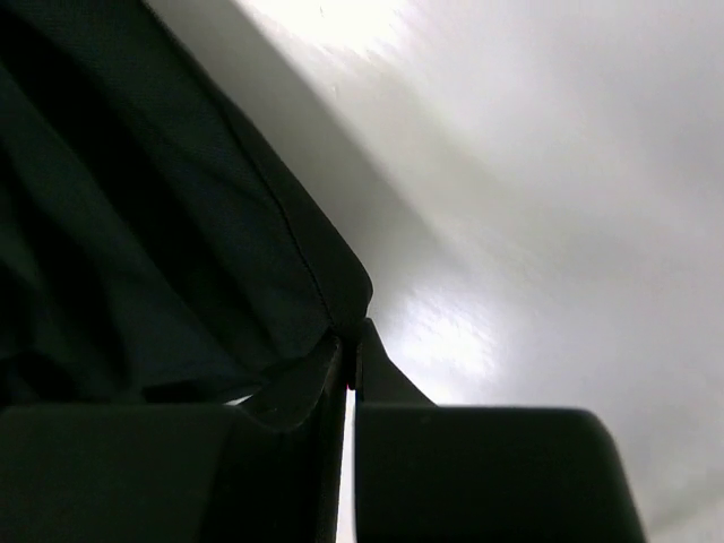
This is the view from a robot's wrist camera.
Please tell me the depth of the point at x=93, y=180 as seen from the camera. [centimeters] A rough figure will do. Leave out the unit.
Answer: 16
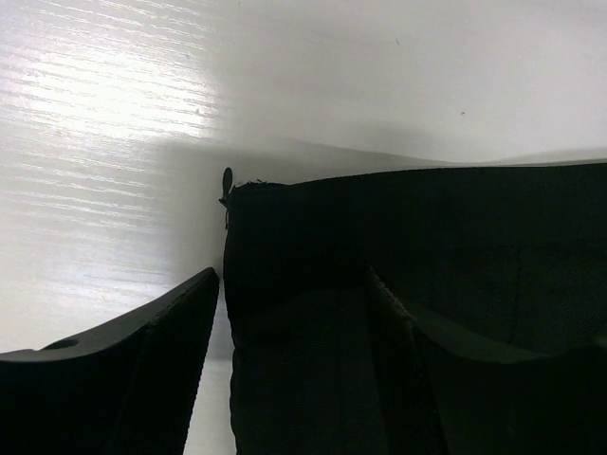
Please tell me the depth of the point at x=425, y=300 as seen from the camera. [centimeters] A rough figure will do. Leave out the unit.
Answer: 16
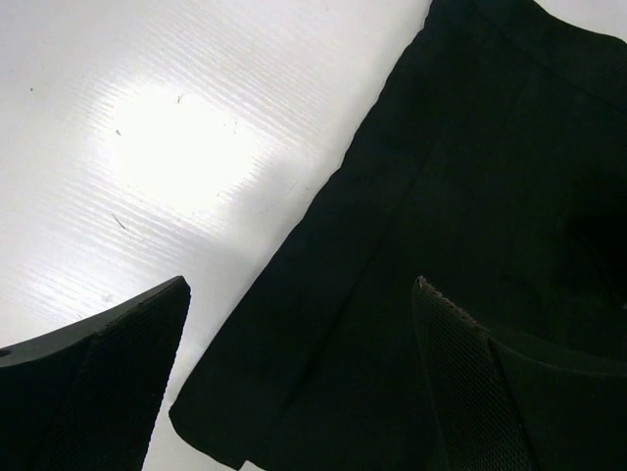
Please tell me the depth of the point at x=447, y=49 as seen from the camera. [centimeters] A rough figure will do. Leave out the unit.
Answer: 27
